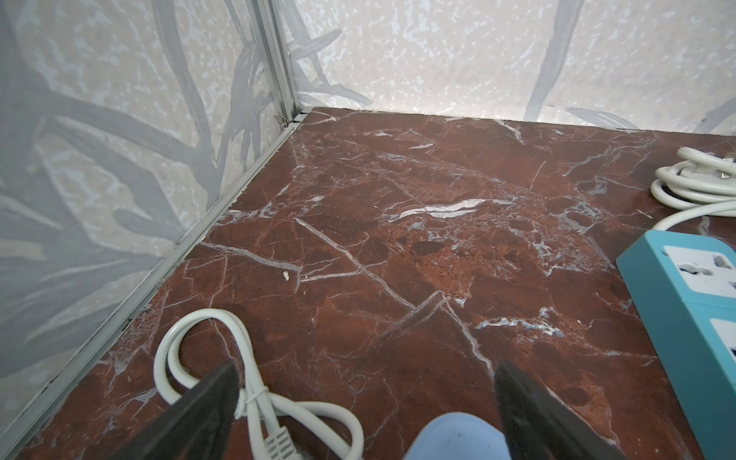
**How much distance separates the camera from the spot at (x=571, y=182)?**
10.6 in

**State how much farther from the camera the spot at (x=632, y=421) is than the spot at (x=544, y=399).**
2.7 in

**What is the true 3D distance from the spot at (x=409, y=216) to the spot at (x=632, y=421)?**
7.3 in

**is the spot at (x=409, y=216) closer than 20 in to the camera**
yes

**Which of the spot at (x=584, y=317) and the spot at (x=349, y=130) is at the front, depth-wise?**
the spot at (x=584, y=317)

